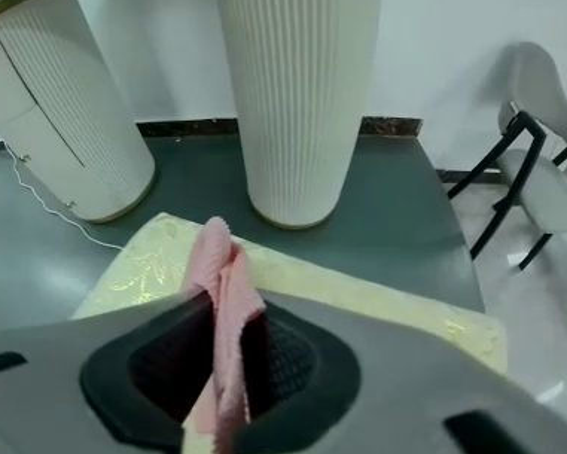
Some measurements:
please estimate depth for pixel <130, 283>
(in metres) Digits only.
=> 0.157
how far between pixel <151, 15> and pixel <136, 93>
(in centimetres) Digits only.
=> 35.8
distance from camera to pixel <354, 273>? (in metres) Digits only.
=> 0.639
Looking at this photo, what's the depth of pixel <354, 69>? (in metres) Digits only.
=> 0.307
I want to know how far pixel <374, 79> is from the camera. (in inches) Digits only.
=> 28.1
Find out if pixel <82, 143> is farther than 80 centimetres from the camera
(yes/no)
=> no
